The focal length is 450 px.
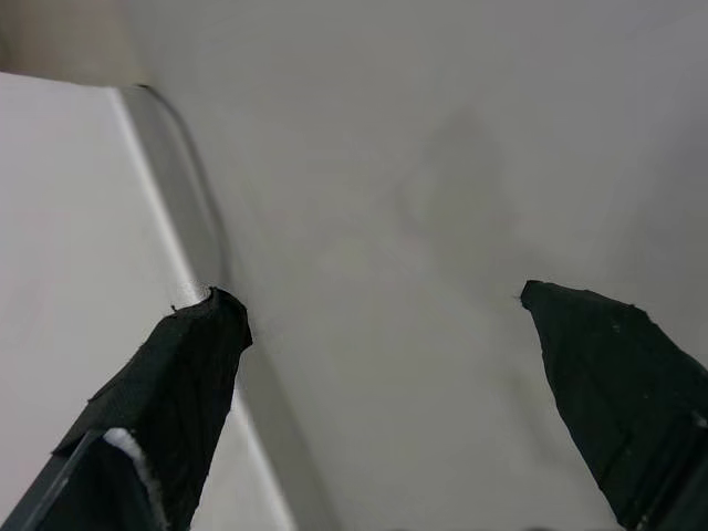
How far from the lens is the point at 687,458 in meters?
0.063

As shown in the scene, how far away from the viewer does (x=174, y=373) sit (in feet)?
0.228

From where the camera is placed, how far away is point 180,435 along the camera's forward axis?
0.070 meters

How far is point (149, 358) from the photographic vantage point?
0.071m

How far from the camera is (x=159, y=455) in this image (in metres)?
0.065

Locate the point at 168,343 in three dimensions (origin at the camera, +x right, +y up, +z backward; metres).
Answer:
(-0.031, -0.012, -0.074)

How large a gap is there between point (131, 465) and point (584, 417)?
0.075 meters

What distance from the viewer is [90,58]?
869mm

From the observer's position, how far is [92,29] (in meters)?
0.862

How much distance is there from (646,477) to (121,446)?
75mm

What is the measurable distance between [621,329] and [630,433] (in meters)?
0.016

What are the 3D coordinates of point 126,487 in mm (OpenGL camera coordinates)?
(-32, -30, -62)

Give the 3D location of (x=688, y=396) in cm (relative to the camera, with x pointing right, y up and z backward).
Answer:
(4.5, -1.8, -6.3)

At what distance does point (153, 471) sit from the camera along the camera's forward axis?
0.211 feet

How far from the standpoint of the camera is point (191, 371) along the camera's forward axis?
75 millimetres
